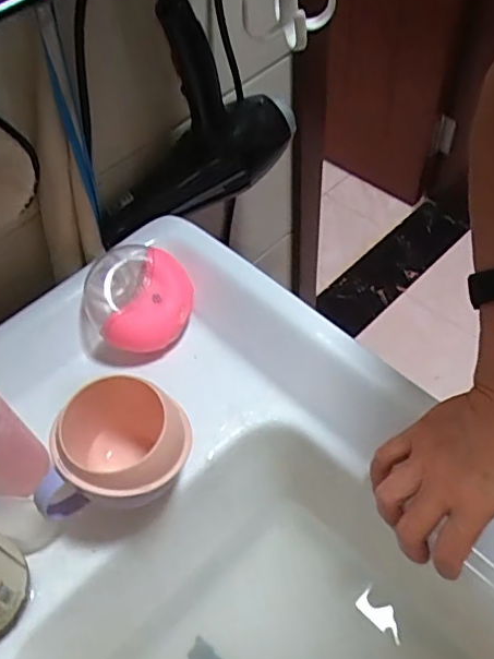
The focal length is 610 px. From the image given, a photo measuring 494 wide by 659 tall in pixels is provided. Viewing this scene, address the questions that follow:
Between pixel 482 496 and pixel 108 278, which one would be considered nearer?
pixel 482 496

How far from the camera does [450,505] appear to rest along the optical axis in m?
0.426

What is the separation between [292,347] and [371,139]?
1444mm

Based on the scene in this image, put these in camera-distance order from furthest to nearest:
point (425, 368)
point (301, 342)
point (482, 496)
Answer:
point (425, 368) → point (301, 342) → point (482, 496)

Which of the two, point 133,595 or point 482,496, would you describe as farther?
point 133,595

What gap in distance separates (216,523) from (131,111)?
18.62 inches

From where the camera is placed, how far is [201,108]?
65.5 cm

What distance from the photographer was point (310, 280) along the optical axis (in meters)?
1.133

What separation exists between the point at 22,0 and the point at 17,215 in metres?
0.217

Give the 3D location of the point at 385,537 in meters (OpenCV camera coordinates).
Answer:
(0.125, 0.188, 0.557)

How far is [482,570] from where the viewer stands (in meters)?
0.477

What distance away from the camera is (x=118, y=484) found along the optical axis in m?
0.424

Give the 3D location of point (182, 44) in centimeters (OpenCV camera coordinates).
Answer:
(-6.0, -26.7, 56.8)

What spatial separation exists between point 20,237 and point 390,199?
1.637 metres

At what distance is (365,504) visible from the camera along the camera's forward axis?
1.832ft

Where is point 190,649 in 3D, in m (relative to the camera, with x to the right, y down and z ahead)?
(-0.049, 0.276, 0.528)

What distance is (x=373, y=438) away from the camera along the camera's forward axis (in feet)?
1.635

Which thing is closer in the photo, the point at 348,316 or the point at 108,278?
the point at 108,278

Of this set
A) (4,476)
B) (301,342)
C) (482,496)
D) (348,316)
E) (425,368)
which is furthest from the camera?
(348,316)

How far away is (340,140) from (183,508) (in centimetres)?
144.4

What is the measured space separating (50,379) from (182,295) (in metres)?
0.147

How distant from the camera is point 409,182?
6.696 ft

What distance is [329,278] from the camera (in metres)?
1.981
